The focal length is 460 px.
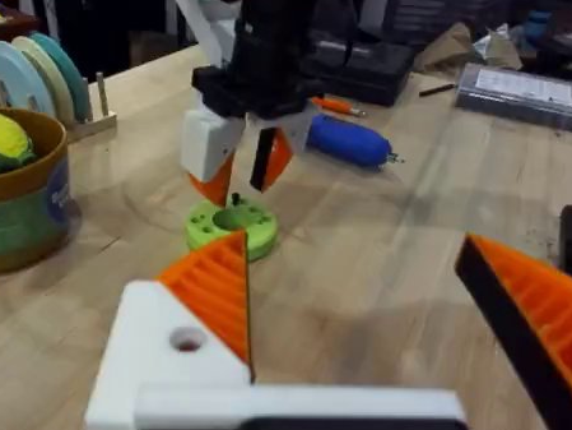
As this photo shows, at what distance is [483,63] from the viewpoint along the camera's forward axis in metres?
1.03

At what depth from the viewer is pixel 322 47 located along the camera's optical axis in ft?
2.73

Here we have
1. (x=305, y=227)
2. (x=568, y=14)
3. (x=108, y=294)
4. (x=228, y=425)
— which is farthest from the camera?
(x=568, y=14)

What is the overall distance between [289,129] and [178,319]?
0.981 feet

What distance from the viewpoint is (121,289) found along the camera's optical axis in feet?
1.25

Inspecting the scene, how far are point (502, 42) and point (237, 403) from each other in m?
1.14

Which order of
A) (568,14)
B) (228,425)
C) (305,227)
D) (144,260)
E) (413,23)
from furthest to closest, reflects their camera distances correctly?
1. (568,14)
2. (413,23)
3. (305,227)
4. (144,260)
5. (228,425)

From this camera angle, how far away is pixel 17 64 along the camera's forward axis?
533 millimetres

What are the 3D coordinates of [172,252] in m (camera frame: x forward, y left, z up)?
(0.430, 0.107, -0.035)

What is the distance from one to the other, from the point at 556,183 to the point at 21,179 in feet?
2.03

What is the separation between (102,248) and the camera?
422 mm

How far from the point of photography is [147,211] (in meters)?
0.48

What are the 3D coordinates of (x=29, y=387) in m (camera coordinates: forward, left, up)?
(0.299, 0.174, -0.117)

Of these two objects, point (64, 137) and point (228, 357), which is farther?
point (64, 137)

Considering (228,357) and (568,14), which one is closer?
(228,357)

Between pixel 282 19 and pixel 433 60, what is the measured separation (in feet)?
2.34

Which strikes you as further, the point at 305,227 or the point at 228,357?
the point at 305,227

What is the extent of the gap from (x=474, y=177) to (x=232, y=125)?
370 mm

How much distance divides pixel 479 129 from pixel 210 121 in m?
0.52

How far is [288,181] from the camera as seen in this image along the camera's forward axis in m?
0.56

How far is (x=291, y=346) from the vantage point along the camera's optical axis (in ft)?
1.17

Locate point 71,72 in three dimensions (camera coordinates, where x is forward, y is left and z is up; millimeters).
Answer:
(568, 270, 180)

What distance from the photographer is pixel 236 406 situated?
0.10 m
